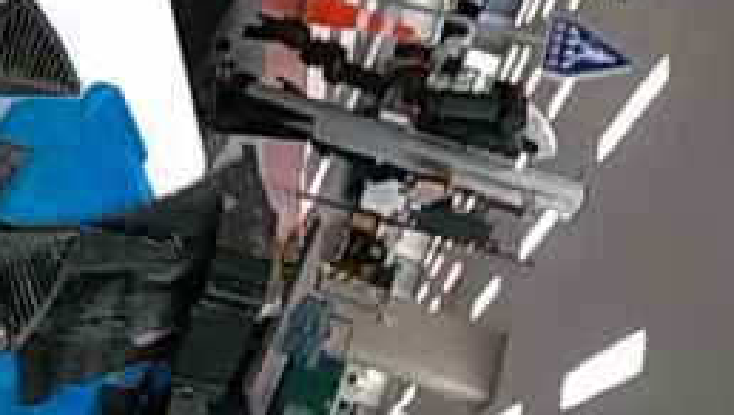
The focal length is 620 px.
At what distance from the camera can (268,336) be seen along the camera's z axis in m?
2.312

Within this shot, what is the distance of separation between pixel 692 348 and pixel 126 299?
3940 mm

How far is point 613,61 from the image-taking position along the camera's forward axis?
364.9cm

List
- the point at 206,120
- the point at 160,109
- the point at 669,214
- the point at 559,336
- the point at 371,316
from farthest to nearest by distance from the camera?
1. the point at 371,316
2. the point at 559,336
3. the point at 669,214
4. the point at 206,120
5. the point at 160,109

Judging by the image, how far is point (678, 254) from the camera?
4.170m

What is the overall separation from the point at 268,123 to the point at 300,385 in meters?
2.020

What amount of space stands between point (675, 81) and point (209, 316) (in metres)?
5.545

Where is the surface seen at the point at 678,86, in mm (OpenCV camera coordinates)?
(2330, -932, 5000)

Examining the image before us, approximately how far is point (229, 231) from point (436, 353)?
23.249 feet

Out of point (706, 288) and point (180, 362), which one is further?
point (706, 288)

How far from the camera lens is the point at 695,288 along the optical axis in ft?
12.611

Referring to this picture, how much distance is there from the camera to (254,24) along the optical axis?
2.064 m

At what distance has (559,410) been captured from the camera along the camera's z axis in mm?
5241

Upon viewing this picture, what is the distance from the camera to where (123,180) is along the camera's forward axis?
1.691 ft

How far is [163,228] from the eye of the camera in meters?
0.248

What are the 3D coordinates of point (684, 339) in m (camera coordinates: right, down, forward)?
(1.738, 0.729, 3.777)

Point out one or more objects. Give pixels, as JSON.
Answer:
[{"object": "held packet", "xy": [64, 171]}]

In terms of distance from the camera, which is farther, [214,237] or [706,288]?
[706,288]
